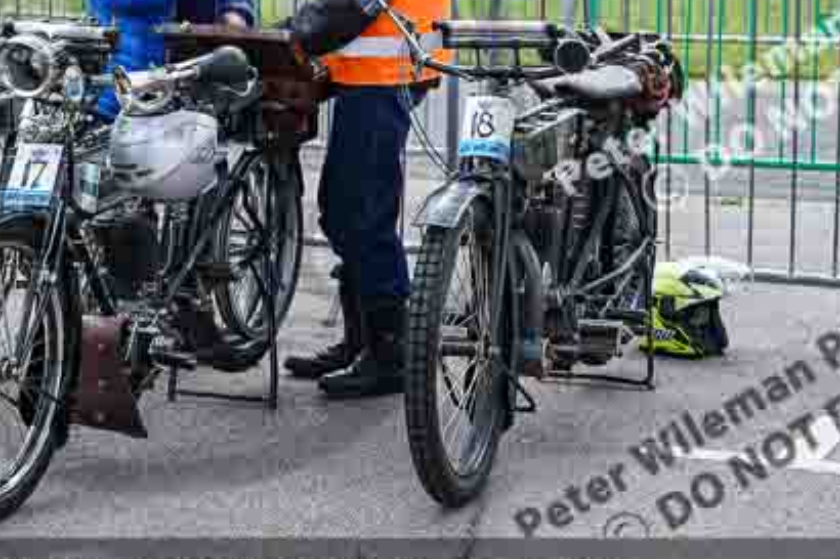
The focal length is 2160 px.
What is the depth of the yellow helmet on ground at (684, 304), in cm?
698.8
